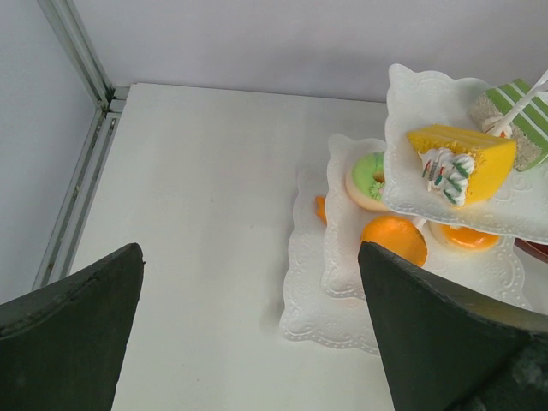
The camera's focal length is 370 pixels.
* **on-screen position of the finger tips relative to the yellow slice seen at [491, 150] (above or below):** below
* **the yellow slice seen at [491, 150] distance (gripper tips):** 177 millimetres
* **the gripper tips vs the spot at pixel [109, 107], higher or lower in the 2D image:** lower
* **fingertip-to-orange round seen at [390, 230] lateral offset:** right by 133 millimetres
